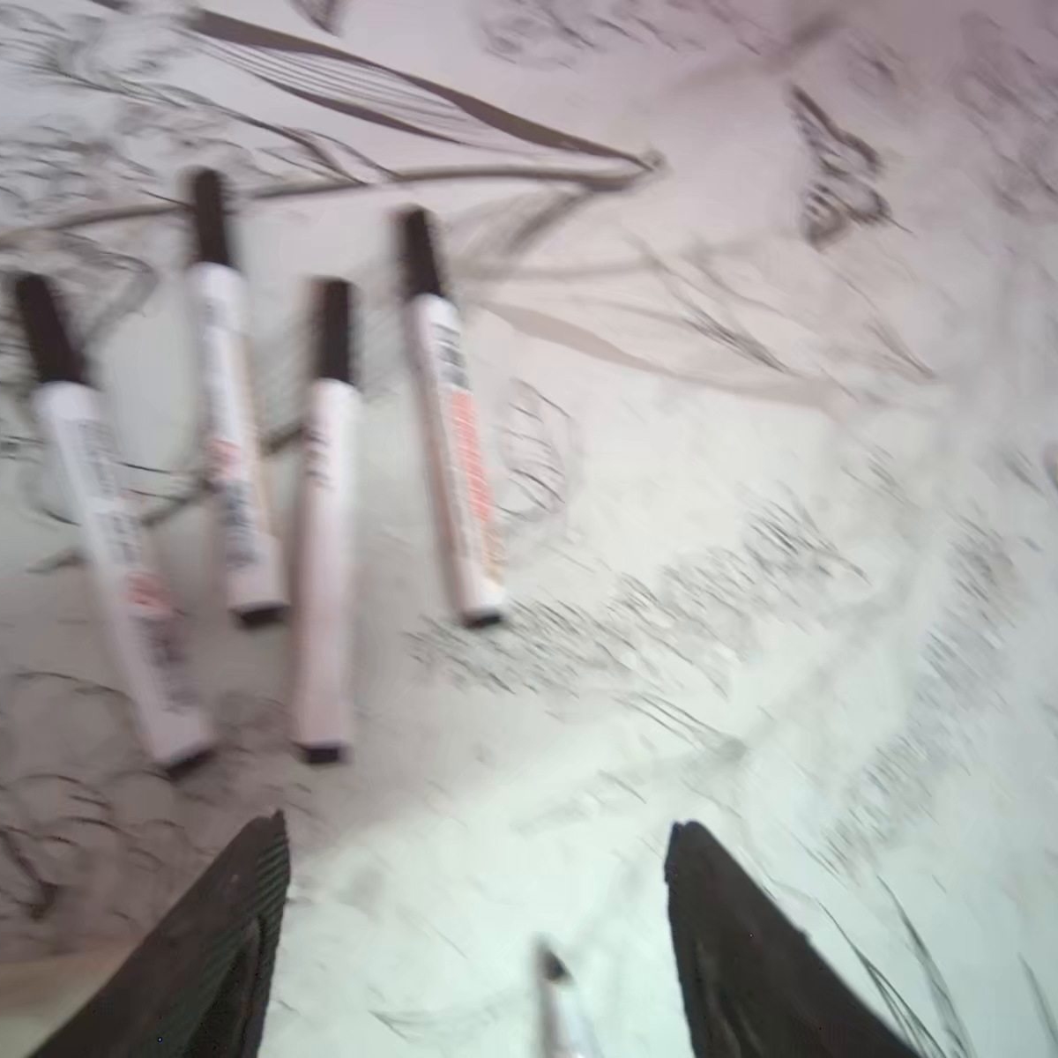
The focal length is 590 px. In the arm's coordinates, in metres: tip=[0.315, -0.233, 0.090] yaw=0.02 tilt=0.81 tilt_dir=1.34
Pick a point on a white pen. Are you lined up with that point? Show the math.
White pen: pixel (135, 600)
Spot straight below the gripper: (398, 800)
Error right in the image ≈ -0.075 m
Error up in the image ≈ 0.051 m
Image right, in the arm's axes = (cos(yaw), sin(yaw)) = (cos(0.02), sin(0.02)) = (1.000, 0.020)
Image up, in the arm's axes = (-sin(yaw), cos(yaw)) = (-0.020, 1.000)
Move = error right × image right + error up × image up = -0.075 × (1.000, 0.020) + 0.051 × (-0.020, 1.000) = (-0.076, 0.049) m
Goal = tip + move = (0.315, -0.233) + (-0.076, 0.049) = (0.239, -0.184) m
Distance to move = √((-0.076)² + 0.049²) = 0.090 m
Lined up (within 0.02 m)? 0.090 ≥ 0.02, so no
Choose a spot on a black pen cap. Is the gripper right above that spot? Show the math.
Black pen cap: pixel (59, 361)
Spot straight below the gripper: (398, 800)
Error right in the image ≈ -0.101 m
Error up in the image ≈ 0.111 m
Image right, in the arm's axes = (cos(yaw), sin(yaw)) = (cos(0.02), sin(0.02)) = (1.000, 0.020)
Image up, in the arm's axes = (-sin(yaw), cos(yaw)) = (-0.020, 1.000)
Move = error right × image right + error up × image up = -0.101 × (1.000, 0.020) + 0.111 × (-0.020, 1.000) = (-0.103, 0.109) m
Goal = tip + move = (0.315, -0.233) + (-0.103, 0.109) = (0.212, -0.124) m
Distance to move = √((-0.103)² + 0.109²) = 0.150 m
Lined up (within 0.02 m)? 0.150 ≥ 0.02, so no
